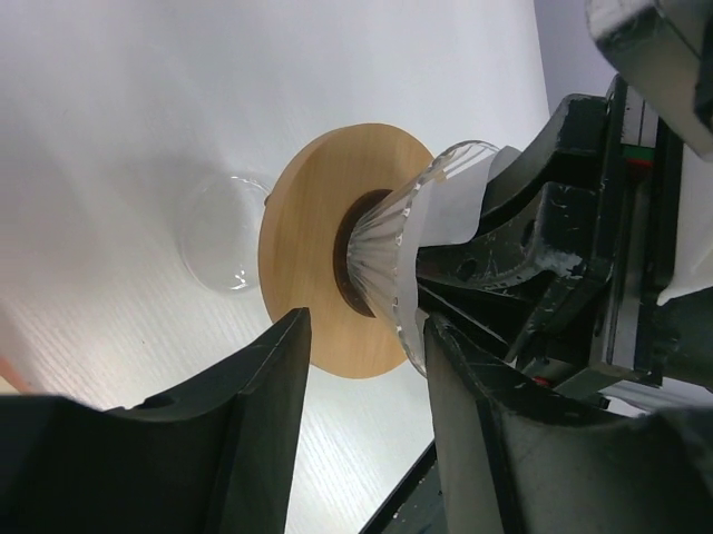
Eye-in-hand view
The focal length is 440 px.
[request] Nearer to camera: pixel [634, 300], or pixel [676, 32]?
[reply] pixel [676, 32]
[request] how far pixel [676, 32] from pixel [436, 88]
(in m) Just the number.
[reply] 0.412
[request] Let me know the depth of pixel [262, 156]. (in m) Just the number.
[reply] 0.315
